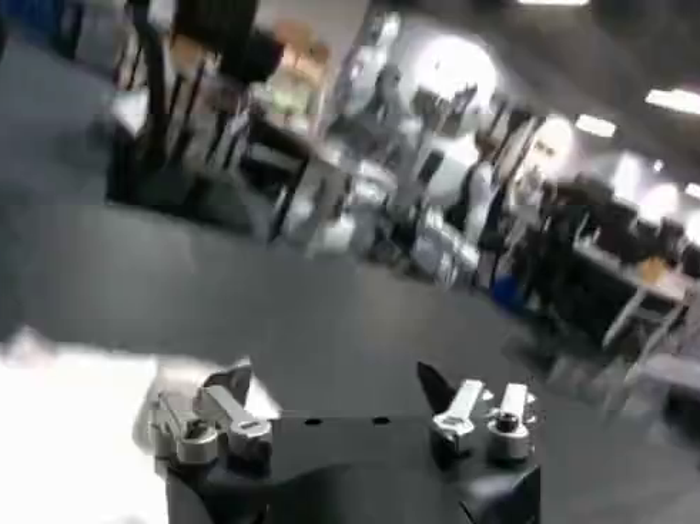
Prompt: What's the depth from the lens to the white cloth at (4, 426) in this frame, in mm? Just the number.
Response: 235

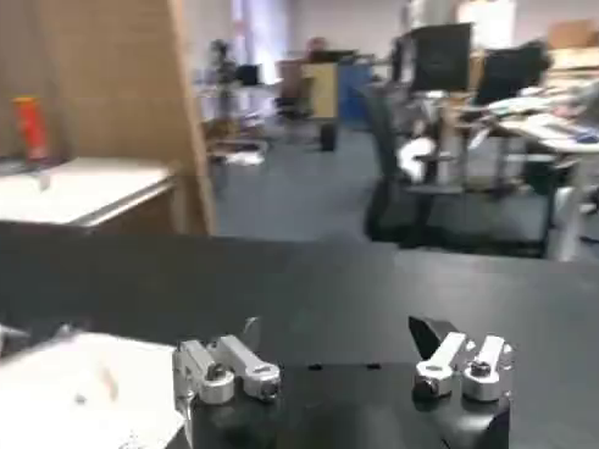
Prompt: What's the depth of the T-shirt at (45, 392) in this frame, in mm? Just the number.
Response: 359

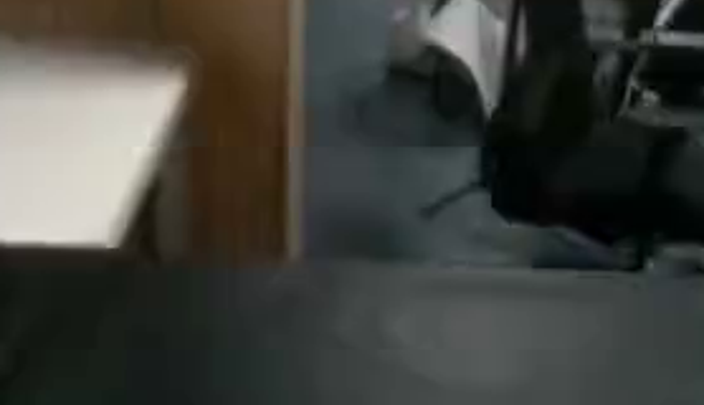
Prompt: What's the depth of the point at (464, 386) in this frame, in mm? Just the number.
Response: 468

